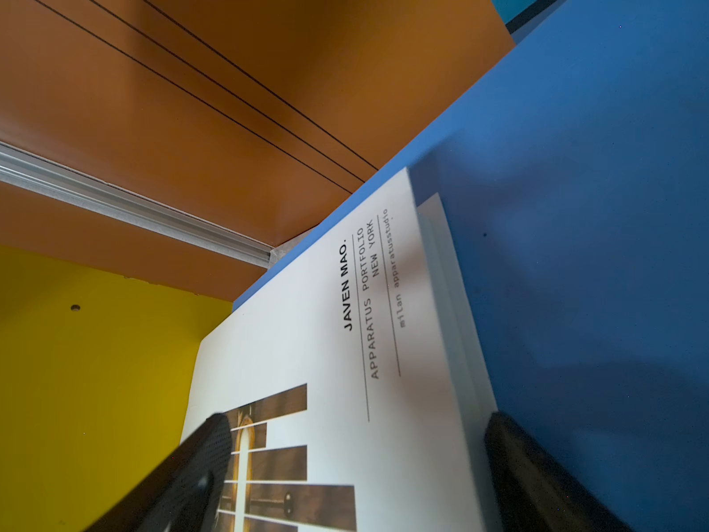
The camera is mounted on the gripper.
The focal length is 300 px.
Q1. I want to know how far the spot at pixel [349, 168] is from the camera. (Unit: meters)
A1. approx. 0.424 metres

Q2. closer to camera: the spot at pixel [19, 142] or the spot at pixel [674, 216]?
A2. the spot at pixel [674, 216]

Q3. Is the spot at pixel [483, 374] farther from the camera than the spot at pixel [55, 449], or is it the other way around?
A3. the spot at pixel [55, 449]

